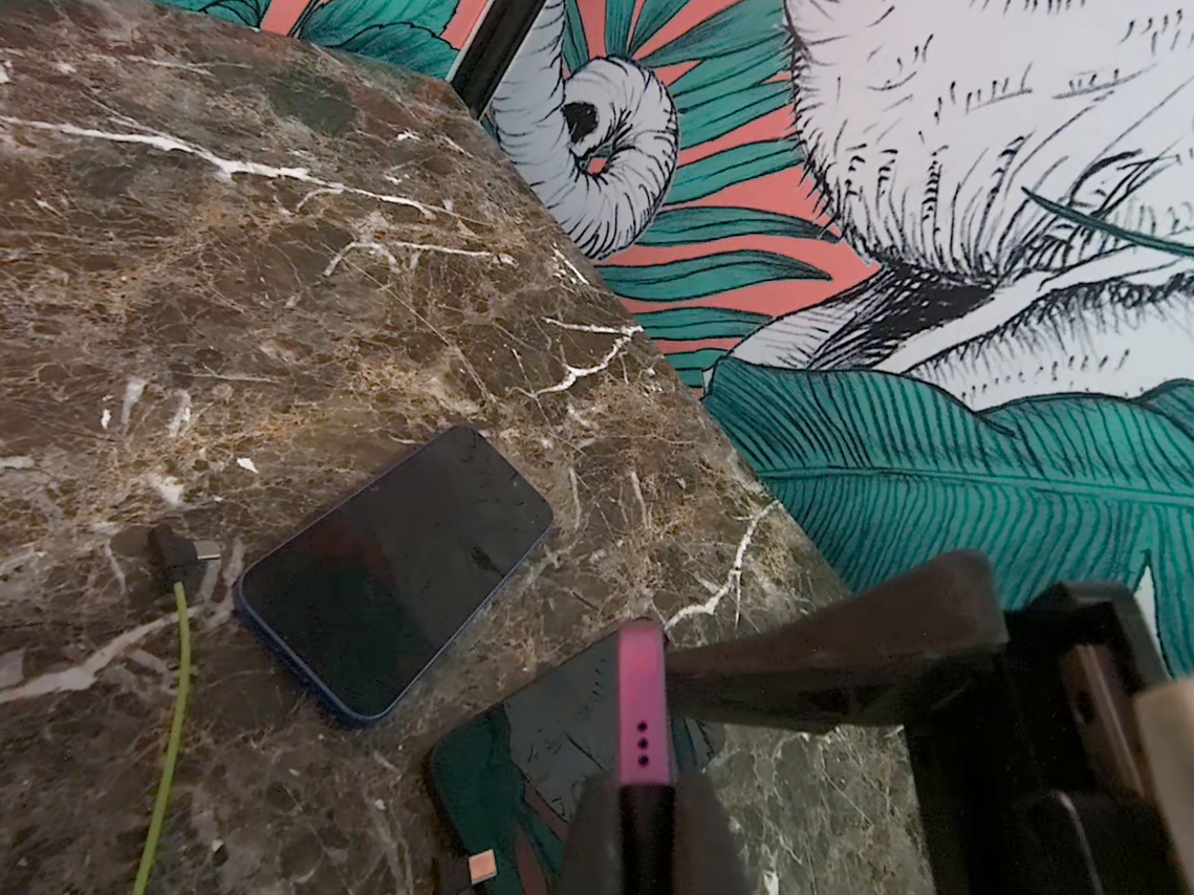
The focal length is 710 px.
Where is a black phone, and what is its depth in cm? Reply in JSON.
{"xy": [367, 593], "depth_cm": 27.8}
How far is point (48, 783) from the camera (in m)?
0.193
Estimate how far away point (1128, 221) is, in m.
0.478
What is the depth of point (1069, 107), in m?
0.486
